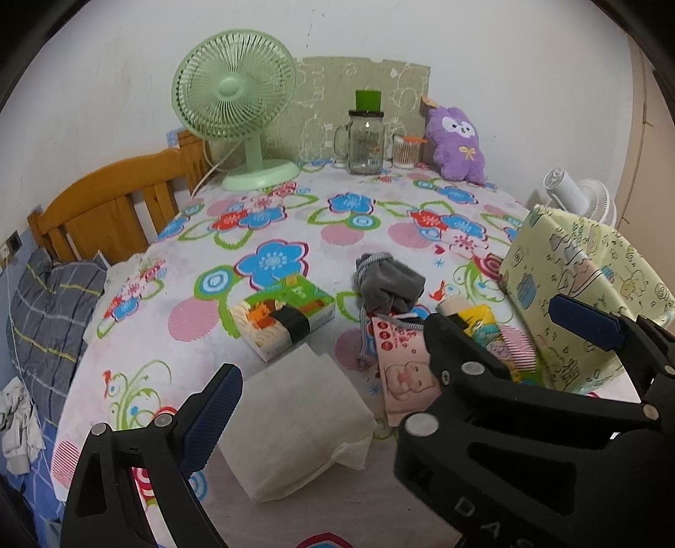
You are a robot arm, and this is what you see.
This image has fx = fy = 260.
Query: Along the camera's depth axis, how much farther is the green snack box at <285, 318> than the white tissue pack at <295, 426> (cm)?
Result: 6.2 centimetres
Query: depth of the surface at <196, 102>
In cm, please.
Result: 29.0 centimetres
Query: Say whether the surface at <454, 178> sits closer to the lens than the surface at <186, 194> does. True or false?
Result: true
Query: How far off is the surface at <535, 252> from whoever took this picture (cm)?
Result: 18.4 centimetres
